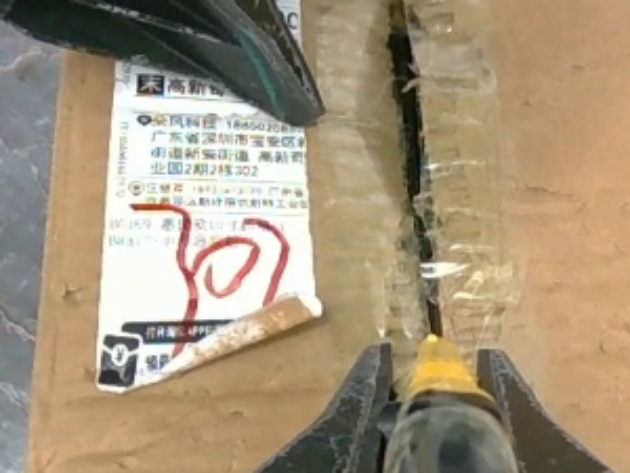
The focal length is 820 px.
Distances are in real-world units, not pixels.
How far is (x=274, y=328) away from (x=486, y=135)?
0.077 metres

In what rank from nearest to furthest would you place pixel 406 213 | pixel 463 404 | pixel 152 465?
pixel 463 404 → pixel 152 465 → pixel 406 213

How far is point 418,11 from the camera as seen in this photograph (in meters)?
0.239

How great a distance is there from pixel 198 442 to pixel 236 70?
0.303ft

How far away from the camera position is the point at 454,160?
21.7 cm

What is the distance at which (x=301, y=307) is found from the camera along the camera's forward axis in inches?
7.97

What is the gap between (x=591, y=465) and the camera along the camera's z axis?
8.8 centimetres

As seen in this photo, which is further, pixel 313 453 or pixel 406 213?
pixel 406 213

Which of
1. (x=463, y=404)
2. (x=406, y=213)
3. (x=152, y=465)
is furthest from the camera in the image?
(x=406, y=213)

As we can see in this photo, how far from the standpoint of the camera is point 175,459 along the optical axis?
0.616 ft

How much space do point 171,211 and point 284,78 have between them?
0.144 feet

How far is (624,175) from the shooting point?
21.5 cm

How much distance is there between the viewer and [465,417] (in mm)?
86

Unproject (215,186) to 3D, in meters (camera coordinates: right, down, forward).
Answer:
(-0.025, -0.013, 0.219)

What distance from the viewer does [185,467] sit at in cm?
18.7

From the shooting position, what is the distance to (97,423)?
0.630 ft

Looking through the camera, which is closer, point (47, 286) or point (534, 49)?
point (47, 286)

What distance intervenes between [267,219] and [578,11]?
4.40 inches

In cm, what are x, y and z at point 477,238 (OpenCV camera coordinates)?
(4.2, 0.1, 20.8)

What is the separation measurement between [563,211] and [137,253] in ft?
0.356

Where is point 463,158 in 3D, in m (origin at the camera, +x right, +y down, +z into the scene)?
(0.040, -0.021, 0.217)
